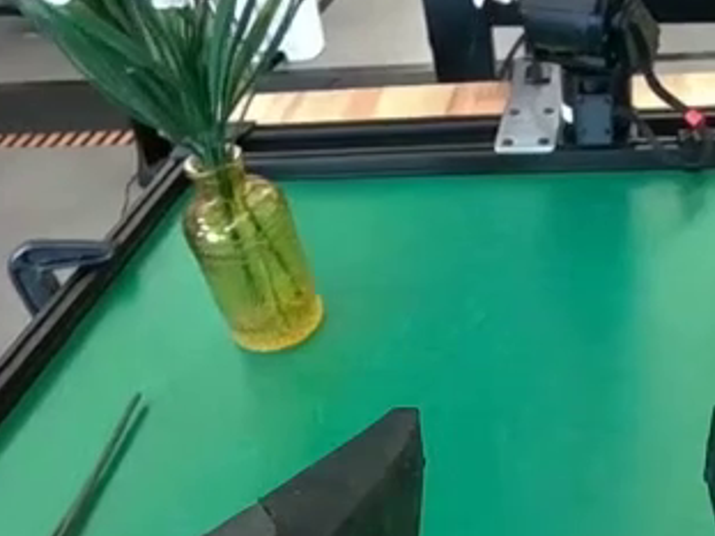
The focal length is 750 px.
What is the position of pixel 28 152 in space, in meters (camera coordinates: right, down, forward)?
(-1.163, -0.409, 2.987)

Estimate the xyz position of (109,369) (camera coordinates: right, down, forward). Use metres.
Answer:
(-0.160, 0.068, 0.526)

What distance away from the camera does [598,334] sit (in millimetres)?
445

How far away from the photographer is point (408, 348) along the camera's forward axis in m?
0.474

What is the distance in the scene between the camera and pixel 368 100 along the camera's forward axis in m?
0.757

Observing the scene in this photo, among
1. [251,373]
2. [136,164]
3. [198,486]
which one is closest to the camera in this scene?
[198,486]

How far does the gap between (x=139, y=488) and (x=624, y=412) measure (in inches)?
10.74

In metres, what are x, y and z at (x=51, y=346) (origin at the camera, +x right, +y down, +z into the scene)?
(-0.203, 0.054, 0.548)

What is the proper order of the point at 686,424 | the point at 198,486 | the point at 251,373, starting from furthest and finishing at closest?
1. the point at 251,373
2. the point at 198,486
3. the point at 686,424

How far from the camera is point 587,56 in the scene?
1.761 feet

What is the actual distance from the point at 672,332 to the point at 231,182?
276 millimetres

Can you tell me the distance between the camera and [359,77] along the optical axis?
2.909 m

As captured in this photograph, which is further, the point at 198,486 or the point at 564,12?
the point at 564,12

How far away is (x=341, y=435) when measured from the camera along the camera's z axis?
0.430 meters

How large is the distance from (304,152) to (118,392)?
278 mm

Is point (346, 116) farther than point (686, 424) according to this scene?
Yes

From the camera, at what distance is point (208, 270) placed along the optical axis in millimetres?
472

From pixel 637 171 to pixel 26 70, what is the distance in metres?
3.564

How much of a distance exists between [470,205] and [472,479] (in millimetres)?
263

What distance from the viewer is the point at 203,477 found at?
1.410 ft

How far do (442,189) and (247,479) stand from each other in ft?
0.969

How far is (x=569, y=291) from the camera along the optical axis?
0.482 metres

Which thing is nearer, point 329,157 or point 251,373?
point 251,373
